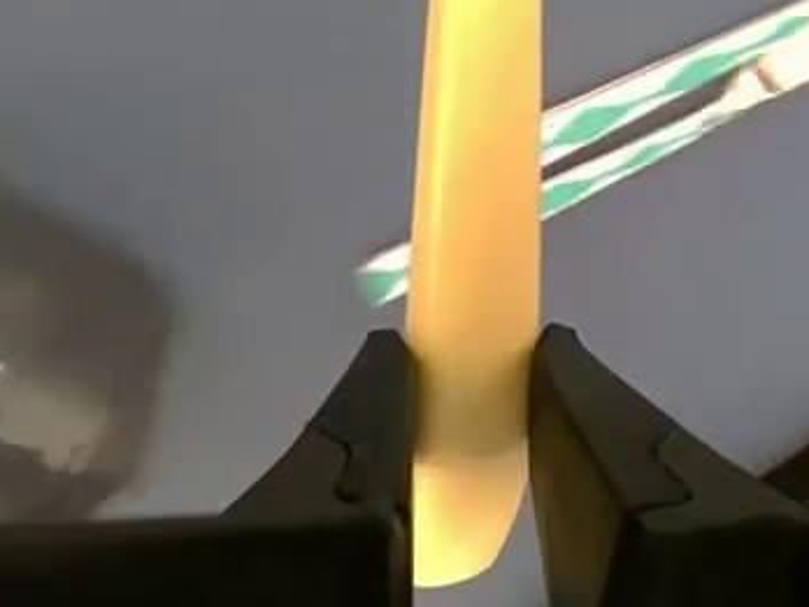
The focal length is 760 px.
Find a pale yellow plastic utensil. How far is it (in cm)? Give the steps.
Position in the image: (480, 180)
Opposite edges: (414, 207), (537, 210)
Size in pixels = sqrt((537 - 414)^2 + (210 - 207)^2) = 123 px
Real size ≈ 1.5 cm
Distance = focal length * real size / size in pixels = 760 * 1.5 / 123 = 9.3 cm
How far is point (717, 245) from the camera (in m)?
0.270
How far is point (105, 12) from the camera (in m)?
0.226
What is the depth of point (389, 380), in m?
0.085
